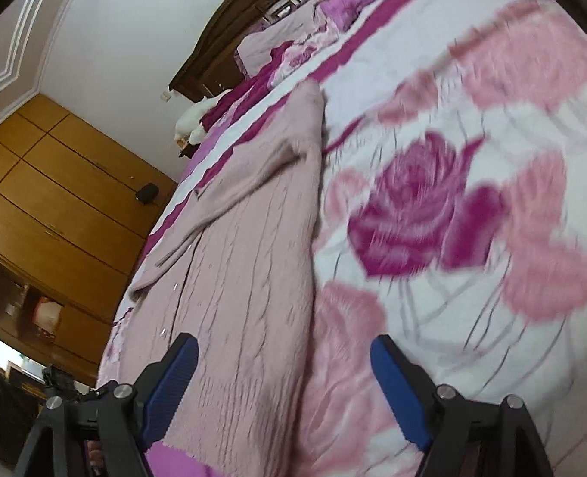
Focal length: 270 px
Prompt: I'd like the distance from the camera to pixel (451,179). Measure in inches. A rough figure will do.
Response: 5in

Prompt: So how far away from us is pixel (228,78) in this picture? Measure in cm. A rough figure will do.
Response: 161cm

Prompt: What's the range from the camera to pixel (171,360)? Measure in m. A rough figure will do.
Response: 0.08m

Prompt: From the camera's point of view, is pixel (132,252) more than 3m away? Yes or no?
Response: no

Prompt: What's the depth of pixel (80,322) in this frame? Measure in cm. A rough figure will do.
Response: 140cm

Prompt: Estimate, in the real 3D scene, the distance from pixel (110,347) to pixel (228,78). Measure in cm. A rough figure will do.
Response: 179cm

